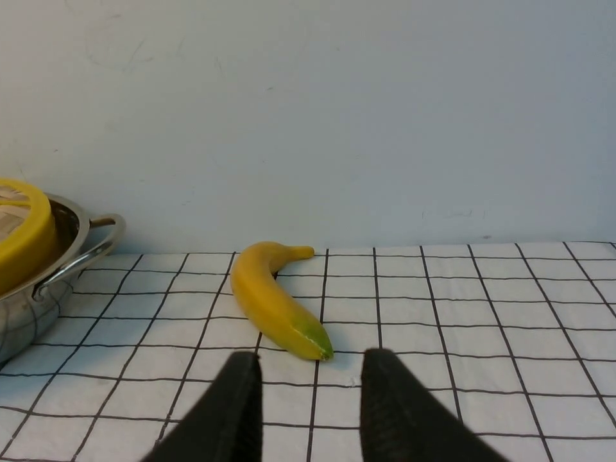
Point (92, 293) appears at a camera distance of 52.7 cm.
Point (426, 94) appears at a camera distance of 49.1 cm.
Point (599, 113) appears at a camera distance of 49.6 cm.
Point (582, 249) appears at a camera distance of 55.2 cm.
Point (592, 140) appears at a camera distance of 50.9 cm.
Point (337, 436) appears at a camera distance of 35.9 cm.
